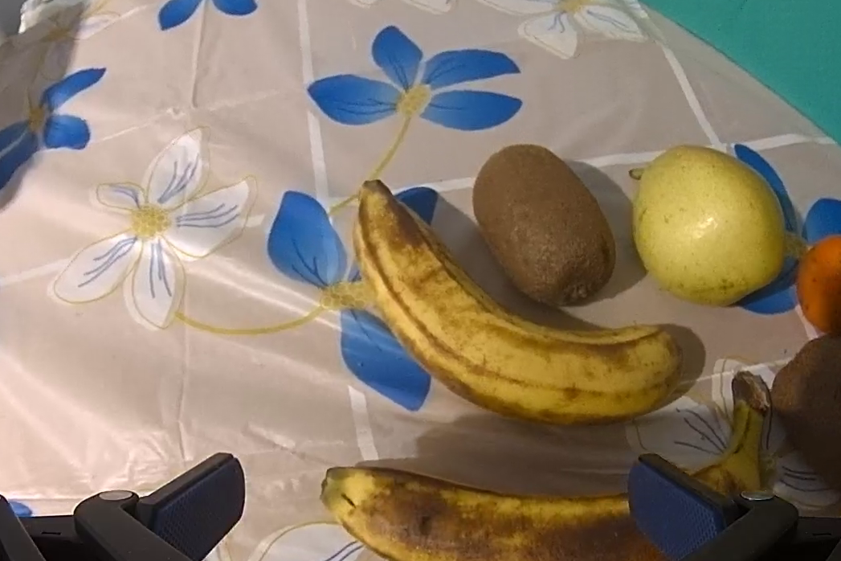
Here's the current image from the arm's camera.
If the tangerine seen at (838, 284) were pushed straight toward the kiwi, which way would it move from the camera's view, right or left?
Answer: Left.
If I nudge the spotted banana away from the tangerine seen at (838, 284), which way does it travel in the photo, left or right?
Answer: Left.
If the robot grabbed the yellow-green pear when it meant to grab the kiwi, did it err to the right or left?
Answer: Right.
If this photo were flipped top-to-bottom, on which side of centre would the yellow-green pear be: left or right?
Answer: Right.
